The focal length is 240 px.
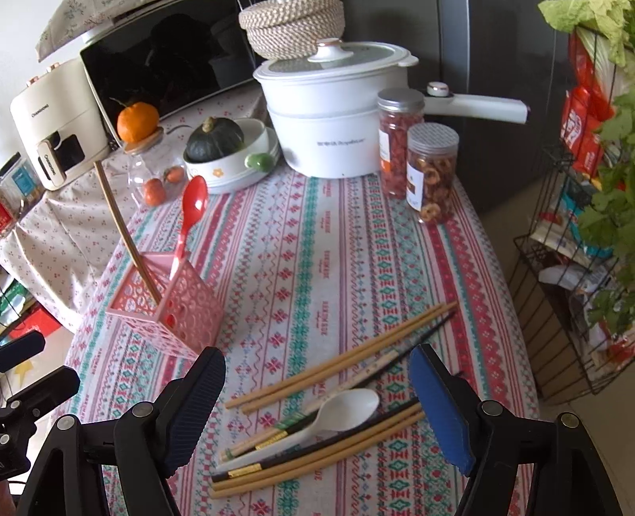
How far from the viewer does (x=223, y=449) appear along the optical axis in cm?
22.9

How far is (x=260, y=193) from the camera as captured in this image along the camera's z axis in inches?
18.37

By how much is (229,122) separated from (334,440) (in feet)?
1.594

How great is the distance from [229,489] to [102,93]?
0.700m

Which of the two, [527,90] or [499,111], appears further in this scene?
[527,90]

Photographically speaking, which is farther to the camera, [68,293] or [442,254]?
[68,293]

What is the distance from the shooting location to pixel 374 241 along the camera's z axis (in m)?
0.363

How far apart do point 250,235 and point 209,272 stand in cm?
7.9

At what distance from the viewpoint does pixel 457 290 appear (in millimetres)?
298

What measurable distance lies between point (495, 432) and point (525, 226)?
873 mm

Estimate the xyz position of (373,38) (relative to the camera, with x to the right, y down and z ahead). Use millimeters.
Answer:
(135, -568, 553)

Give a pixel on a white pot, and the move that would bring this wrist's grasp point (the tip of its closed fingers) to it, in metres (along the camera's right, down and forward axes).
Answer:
(333, 119), offset (0.019, -0.233, 0.226)

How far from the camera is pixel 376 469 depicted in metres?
0.200

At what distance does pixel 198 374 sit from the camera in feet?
0.300

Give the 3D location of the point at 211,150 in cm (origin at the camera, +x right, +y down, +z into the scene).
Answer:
(-17.5, -18.9, 42.7)

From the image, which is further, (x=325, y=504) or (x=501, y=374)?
(x=501, y=374)

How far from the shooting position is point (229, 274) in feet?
1.210

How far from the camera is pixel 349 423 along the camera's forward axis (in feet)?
0.758

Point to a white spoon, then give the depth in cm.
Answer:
(333, 413), 23.7 cm

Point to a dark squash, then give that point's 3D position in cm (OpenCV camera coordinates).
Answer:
[216, 137], at (-16.8, -21.3, 42.6)
